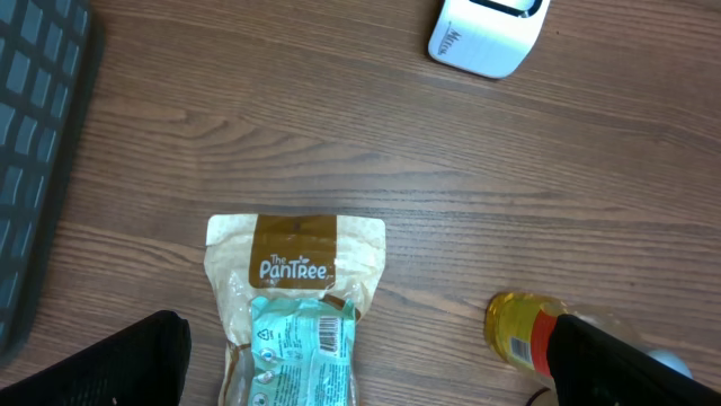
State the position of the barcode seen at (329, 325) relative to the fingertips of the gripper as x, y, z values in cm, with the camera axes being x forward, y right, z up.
17.5, -2.3, -5.6
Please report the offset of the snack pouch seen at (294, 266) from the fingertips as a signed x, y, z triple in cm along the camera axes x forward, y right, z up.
20.1, -5.3, -1.7
